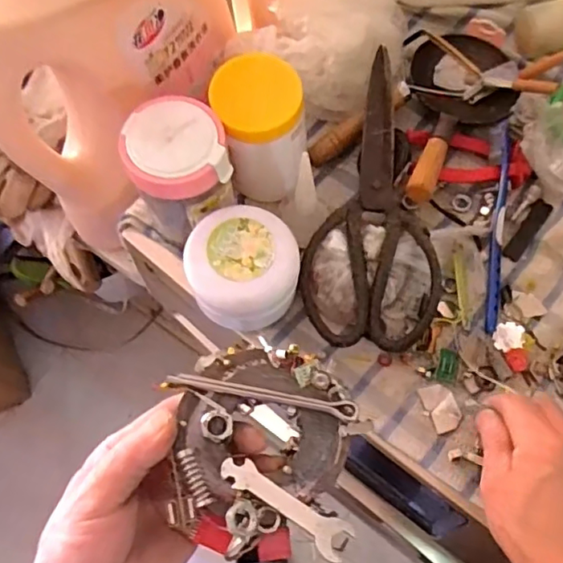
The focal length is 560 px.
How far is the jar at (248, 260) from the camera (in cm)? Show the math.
Opposite edges: (239, 204), (239, 332)
Physical size across the view ≈ 10.0 cm
Size in the image = 332 - 204 = 128 px
Depth = focal length · physical size / size in the image = 560 · 10.0 / 128 = 43.8 cm
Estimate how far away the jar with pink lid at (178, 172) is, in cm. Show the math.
Opposite edges: (148, 102), (210, 213)
Physical size across the view ≈ 9.9 cm
Size in the image = √((210 - 148)² + (213 - 102)²) = 127 px
Depth = focal length · physical size / size in the image = 560 · 9.9 / 127 = 43.7 cm
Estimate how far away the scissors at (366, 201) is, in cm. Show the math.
Opposite edges: (374, 60), (435, 316)
Physical size across the view ≈ 21.8 cm
Size in the image = √((435 - 374)² + (316 - 60)²) = 263 px
Depth = focal length · physical size / size in the image = 560 · 21.8 / 263 = 46.4 cm
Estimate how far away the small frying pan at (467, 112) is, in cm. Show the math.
Opposite edges: (421, 30), (420, 204)
Physical size across the view ≈ 15.3 cm
Size in the image = √((421 - 420)² + (204 - 30)²) = 174 px
Depth = focal length · physical size / size in the image = 560 · 15.3 / 174 = 49.2 cm
